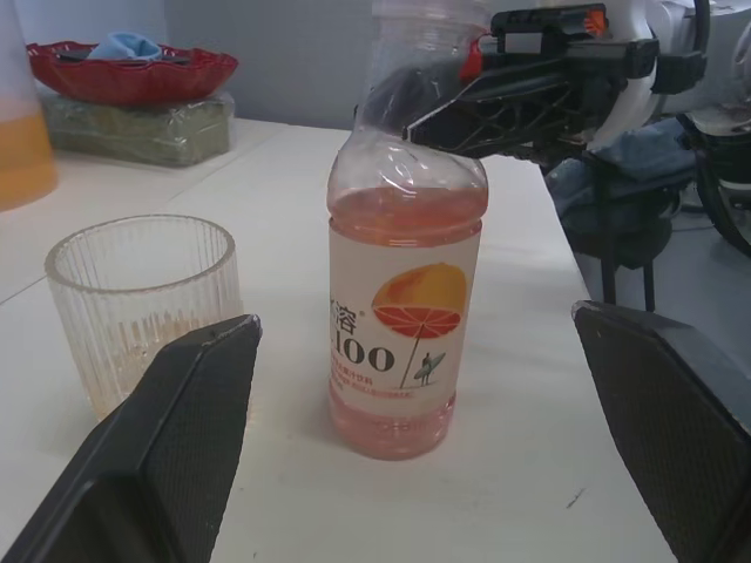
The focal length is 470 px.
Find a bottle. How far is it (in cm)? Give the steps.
Pixel: (407, 204)
Opposite edges: (330, 229), (480, 230)
Size in pixels = sqrt((480 - 330)^2 + (230 - 229)^2) = 150 px
Physical size: about 5.6 cm
Depth = focal length * physical size / size in pixels = 470 * 5.6 / 150 = 17.5 cm
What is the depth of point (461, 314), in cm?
19.0
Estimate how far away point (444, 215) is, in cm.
16.5
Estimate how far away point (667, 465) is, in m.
0.070
